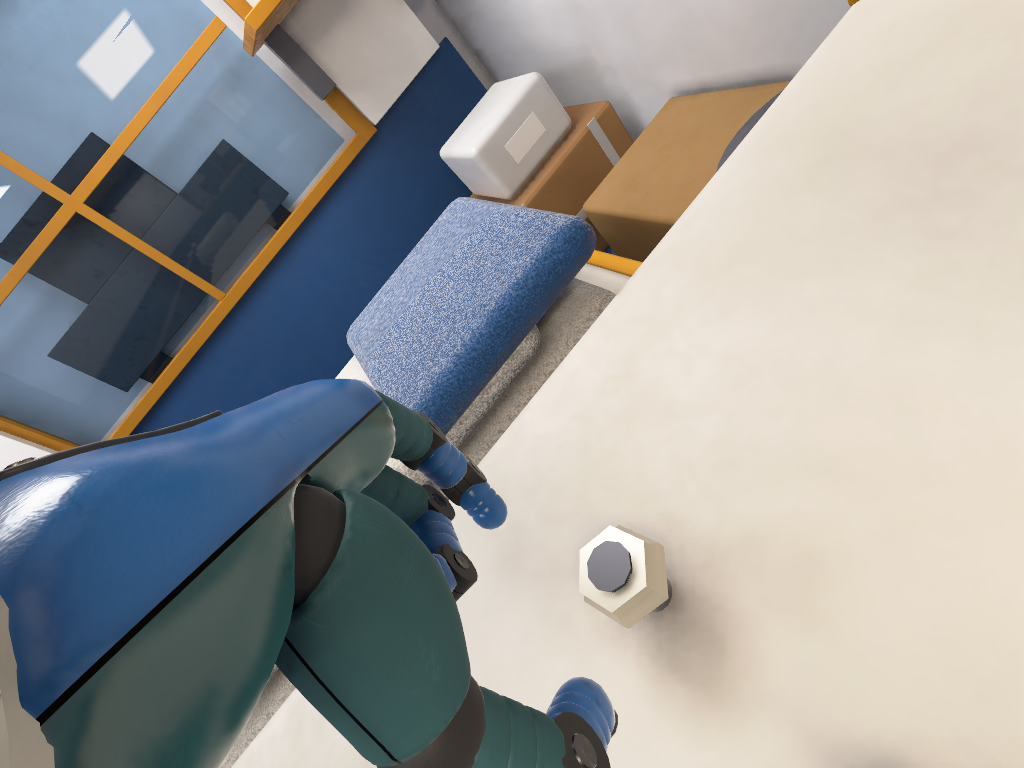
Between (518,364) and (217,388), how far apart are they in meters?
1.864

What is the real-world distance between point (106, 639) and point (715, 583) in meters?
0.299

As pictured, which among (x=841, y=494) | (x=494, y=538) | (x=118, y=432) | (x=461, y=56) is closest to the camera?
(x=841, y=494)

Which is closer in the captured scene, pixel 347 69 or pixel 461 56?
pixel 347 69

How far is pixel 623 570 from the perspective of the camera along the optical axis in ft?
0.864

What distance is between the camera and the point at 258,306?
215.7 cm

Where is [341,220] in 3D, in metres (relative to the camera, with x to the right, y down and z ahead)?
(-0.763, -0.731, 2.180)

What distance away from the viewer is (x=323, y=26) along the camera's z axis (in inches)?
72.77

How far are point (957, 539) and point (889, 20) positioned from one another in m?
0.462

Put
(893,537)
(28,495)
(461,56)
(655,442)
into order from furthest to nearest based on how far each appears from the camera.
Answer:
(461,56) → (655,442) → (893,537) → (28,495)

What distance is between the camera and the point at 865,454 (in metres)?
0.269

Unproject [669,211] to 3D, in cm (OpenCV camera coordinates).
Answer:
(41.7, -45.6, 128.9)

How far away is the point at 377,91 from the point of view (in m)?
2.009

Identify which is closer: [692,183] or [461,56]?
[692,183]

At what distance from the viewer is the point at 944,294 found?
0.285 metres

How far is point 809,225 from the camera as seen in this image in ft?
1.221

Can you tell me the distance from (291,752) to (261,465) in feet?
1.652

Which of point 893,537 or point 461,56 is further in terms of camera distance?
point 461,56

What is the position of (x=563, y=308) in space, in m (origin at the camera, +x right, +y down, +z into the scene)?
(0.102, -0.150, 0.969)

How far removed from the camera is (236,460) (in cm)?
7.2

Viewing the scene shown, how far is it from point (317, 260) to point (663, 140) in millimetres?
1527

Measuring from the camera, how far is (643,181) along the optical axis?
4.728 feet

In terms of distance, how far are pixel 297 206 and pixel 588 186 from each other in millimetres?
1227
